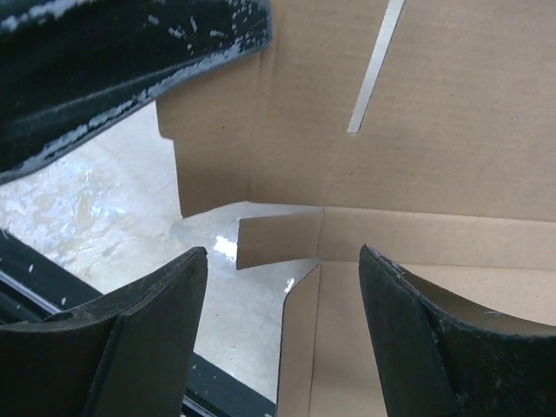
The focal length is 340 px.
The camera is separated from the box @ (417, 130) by 12cm.
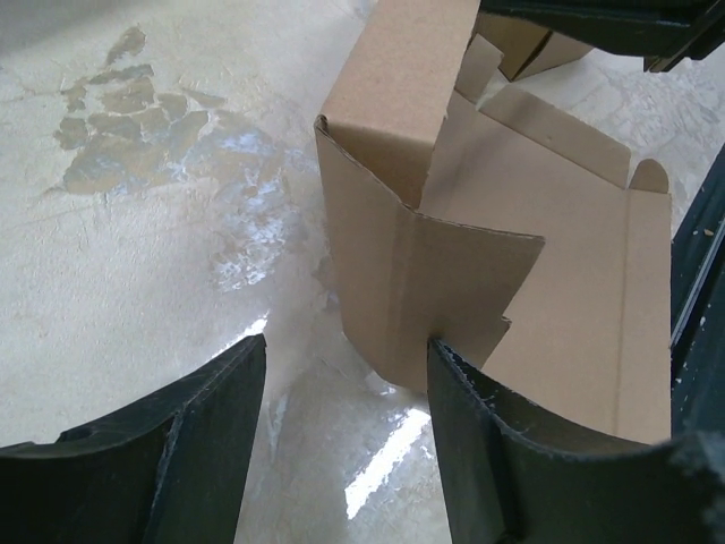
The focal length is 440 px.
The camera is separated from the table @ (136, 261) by 20cm.
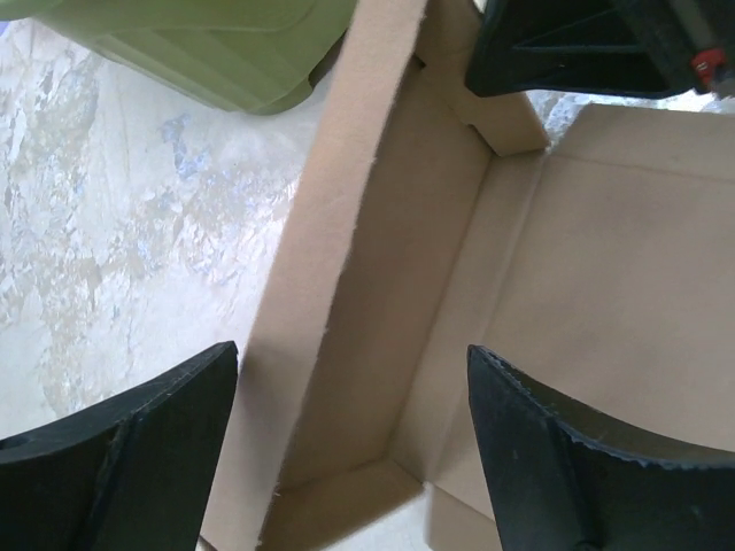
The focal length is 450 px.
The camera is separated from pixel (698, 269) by 19cm.
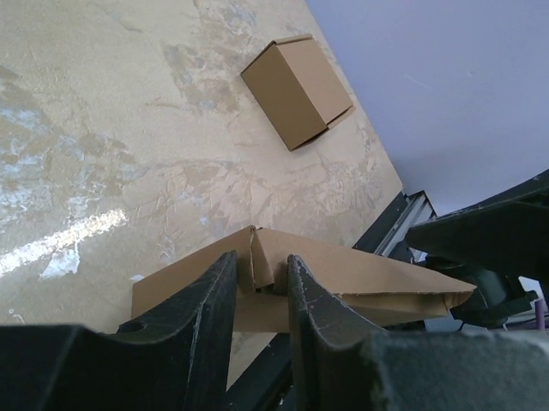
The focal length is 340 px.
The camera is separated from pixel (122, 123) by 27cm.
